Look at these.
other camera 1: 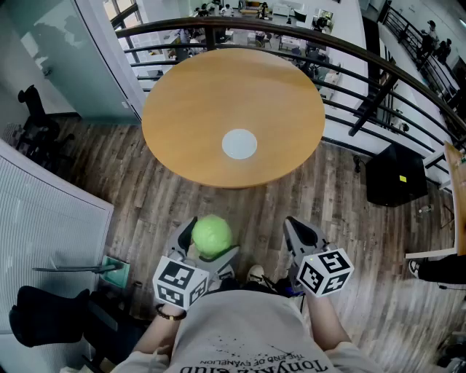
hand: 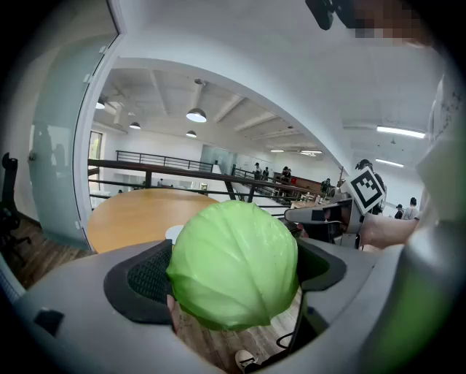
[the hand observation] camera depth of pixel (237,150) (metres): 7.94
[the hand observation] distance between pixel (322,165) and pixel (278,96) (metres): 6.19
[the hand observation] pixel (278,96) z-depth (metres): 1.34
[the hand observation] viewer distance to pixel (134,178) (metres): 5.30
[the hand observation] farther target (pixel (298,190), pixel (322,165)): pixel (322,165)
